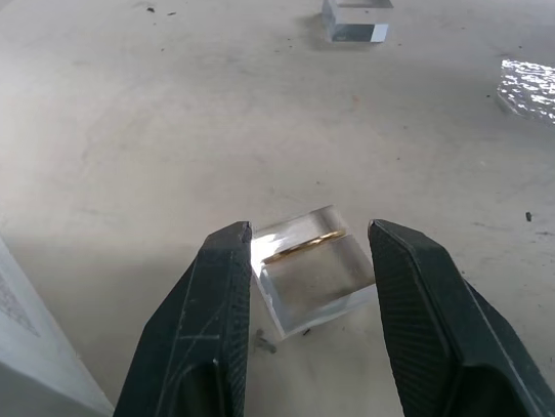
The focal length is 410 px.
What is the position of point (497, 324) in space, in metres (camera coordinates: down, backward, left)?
(0.019, -0.065, -0.035)

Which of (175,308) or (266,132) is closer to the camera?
(175,308)

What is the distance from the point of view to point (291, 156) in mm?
159

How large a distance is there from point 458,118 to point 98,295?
0.160 metres

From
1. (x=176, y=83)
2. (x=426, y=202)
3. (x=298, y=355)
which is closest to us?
(x=298, y=355)

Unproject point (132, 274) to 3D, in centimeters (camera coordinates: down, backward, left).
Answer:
(2.0, -12.5, 4.5)

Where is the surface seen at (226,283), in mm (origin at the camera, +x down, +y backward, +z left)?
(14, -73, 9)

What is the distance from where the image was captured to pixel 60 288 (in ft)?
0.394

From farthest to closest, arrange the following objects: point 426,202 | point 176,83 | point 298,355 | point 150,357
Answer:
point 176,83, point 426,202, point 298,355, point 150,357

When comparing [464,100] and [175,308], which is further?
[464,100]

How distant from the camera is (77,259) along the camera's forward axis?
0.416ft

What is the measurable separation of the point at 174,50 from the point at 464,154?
5.56 inches

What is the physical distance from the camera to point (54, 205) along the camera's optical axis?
0.139 meters

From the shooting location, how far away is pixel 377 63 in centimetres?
20.1

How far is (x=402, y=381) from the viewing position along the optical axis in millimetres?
83

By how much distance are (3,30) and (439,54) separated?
8.67 inches

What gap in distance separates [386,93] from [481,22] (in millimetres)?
97

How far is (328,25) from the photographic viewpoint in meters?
0.212

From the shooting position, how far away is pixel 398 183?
0.154 m

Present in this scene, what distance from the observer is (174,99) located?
17.5 cm

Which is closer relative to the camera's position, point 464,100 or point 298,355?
point 298,355

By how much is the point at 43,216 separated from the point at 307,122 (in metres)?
0.106

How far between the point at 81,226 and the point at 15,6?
0.507ft
